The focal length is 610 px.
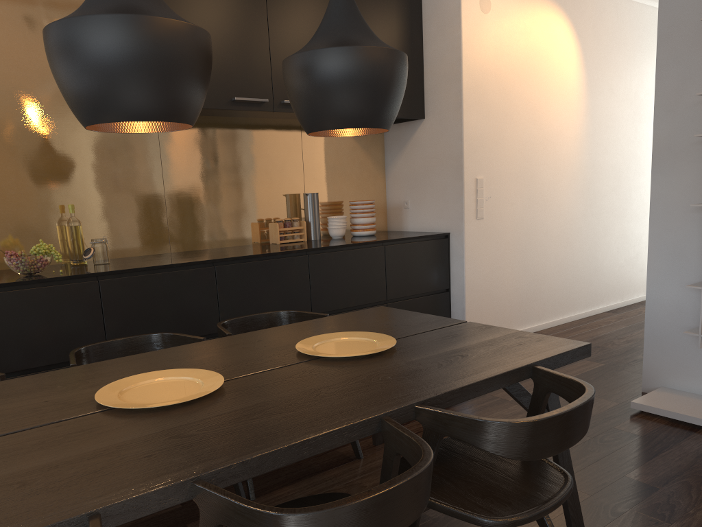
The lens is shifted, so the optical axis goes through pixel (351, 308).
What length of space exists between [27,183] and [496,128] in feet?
10.3

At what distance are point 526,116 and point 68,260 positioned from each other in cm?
342

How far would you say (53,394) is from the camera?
1.78m

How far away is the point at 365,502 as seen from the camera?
110 cm

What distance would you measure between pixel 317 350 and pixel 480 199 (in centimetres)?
274

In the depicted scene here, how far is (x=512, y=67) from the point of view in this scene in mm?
4506

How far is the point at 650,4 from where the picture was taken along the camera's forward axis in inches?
219

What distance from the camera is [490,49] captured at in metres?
4.34

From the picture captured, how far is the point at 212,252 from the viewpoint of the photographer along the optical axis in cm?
379

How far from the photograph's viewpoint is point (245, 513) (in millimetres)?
1098

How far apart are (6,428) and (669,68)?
3355mm

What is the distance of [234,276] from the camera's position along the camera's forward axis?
348cm

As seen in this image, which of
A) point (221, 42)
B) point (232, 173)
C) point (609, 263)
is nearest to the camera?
point (221, 42)

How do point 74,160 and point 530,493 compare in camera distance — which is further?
point 74,160

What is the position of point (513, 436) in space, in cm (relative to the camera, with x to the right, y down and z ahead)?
(38, 30, 143)

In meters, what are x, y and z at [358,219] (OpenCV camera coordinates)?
(0.05, -0.67, 4.54)

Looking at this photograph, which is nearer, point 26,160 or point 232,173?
point 26,160

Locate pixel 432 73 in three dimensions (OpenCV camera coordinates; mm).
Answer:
(596, -1714, 4407)

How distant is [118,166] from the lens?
3692 millimetres

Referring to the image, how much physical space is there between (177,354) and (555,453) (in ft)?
4.35

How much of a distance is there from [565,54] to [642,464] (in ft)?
11.7

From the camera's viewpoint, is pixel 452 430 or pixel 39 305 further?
pixel 39 305

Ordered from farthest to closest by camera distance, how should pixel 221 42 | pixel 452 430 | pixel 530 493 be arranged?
pixel 221 42
pixel 530 493
pixel 452 430
